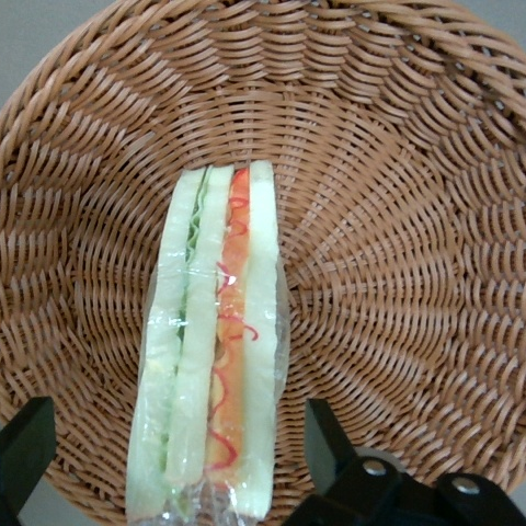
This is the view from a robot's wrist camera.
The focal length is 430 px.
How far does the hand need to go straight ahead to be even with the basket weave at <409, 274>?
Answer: about 0.064 metres
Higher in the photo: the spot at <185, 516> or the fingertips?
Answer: the fingertips
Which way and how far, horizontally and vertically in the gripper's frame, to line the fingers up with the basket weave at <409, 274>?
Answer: 0.114 metres to the right and 0.039 metres up
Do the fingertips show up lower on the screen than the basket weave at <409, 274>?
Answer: yes
